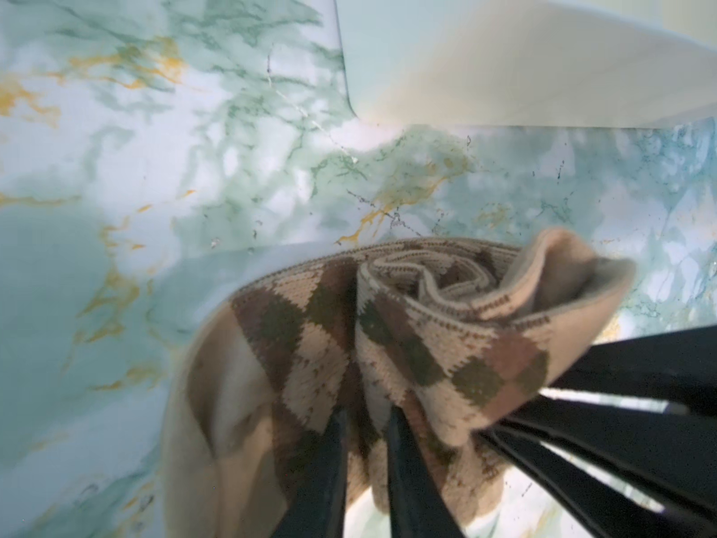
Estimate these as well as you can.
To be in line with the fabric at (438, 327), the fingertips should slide 0.018 m to the right.
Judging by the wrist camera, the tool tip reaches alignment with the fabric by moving up.
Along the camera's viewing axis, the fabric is 0.070 m out.
